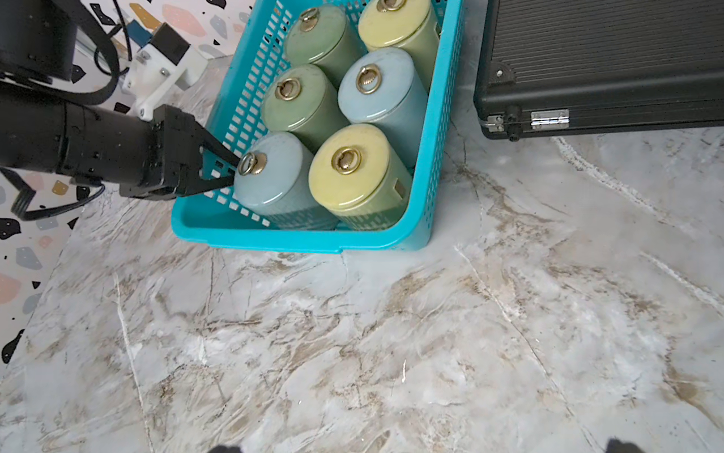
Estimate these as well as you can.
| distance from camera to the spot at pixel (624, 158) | 31.0 cm |
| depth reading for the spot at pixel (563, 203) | 32.2 cm |
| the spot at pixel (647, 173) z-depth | 29.5 cm |
